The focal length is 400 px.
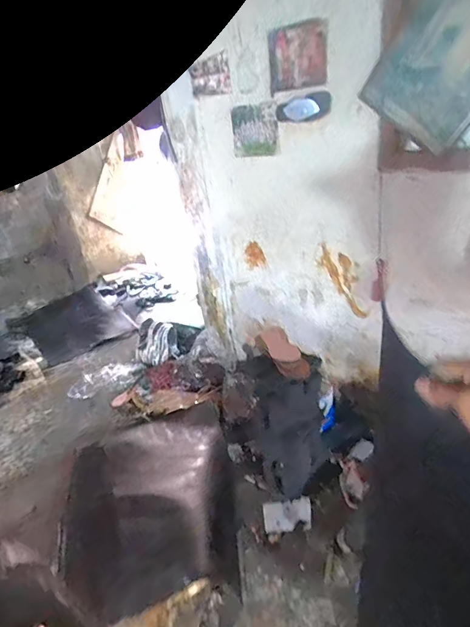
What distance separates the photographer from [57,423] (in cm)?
217.7

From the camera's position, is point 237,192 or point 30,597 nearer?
point 30,597

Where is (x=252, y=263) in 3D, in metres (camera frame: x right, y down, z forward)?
(0.086, -0.249, 1.994)

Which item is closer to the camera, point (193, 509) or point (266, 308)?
point (193, 509)

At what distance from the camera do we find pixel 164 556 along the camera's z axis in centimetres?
139.3

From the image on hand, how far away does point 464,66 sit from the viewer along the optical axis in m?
1.094

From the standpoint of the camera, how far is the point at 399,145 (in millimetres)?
1338

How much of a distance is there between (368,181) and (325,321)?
640mm

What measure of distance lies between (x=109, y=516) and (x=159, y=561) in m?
0.235

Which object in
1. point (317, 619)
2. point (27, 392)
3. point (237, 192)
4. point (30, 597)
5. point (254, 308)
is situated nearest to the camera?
point (30, 597)

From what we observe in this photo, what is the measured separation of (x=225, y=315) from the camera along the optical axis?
231.2 centimetres

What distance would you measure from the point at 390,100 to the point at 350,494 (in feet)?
4.691

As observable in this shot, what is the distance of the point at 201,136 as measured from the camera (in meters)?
1.879

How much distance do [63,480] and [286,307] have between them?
1335mm

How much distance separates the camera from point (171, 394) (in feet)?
7.388

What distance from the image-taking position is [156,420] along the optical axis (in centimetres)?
208.2

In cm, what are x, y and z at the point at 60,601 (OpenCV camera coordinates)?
(-12.2, 20.1, 27.9)

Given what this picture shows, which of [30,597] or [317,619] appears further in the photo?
[317,619]

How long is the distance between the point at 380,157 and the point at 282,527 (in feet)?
4.615

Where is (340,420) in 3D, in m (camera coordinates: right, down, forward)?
(0.462, 0.465, 1.746)

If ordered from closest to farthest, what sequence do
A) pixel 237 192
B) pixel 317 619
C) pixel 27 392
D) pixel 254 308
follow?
pixel 317 619, pixel 237 192, pixel 254 308, pixel 27 392

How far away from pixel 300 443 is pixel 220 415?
0.527 meters

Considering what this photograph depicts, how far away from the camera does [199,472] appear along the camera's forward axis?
1.621m
